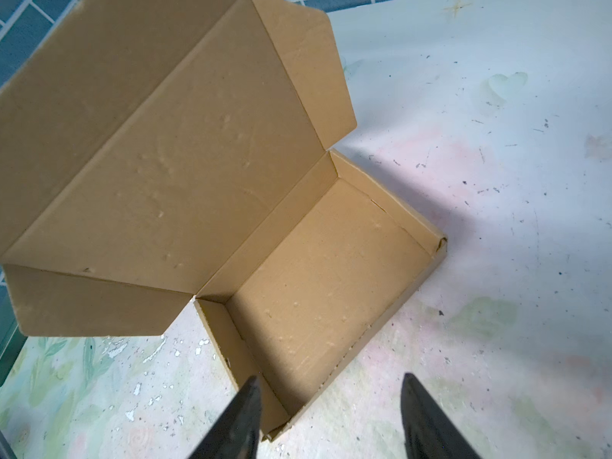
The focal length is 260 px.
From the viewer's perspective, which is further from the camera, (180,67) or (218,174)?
(218,174)

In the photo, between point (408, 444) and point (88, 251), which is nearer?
point (408, 444)

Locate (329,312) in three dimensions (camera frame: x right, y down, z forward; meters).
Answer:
(0.024, 0.075, 0.244)

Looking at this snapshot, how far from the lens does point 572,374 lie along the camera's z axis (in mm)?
158

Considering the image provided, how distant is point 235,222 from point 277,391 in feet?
0.493

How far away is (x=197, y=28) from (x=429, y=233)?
190 millimetres

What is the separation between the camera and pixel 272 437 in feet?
0.635

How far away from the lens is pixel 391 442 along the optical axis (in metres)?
0.188

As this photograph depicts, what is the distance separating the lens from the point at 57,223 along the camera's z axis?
0.149 meters

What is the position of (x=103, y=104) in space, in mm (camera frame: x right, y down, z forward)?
(-95, -55, 133)

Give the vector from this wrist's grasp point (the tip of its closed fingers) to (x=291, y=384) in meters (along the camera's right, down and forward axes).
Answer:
(-0.020, 0.080, 0.143)

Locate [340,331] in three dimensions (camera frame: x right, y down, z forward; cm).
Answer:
(3.3, 8.9, 23.3)

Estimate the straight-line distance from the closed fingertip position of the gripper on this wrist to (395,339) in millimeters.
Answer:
144

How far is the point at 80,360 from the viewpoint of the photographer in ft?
1.234

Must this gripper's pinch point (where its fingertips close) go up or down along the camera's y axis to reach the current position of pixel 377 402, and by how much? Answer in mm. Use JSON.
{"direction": "down", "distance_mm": 78}

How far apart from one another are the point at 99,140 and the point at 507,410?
0.294 meters

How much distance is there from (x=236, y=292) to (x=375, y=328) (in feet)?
0.527

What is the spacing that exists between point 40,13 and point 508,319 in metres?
0.866

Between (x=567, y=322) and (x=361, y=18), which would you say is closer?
(x=567, y=322)

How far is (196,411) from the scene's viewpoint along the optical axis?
0.270 m

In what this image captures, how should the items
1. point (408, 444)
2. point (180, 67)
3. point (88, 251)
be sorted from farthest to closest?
point (88, 251) > point (180, 67) > point (408, 444)

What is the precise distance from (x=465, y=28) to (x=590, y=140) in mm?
189

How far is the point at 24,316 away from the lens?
160 mm

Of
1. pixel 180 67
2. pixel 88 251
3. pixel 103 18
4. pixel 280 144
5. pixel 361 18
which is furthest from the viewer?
pixel 361 18

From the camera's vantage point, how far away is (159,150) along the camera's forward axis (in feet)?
0.529

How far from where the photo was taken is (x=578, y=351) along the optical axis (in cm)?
16.0

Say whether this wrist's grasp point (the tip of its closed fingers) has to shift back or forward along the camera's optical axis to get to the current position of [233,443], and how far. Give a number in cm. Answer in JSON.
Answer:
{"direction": "back", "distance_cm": 2.5}
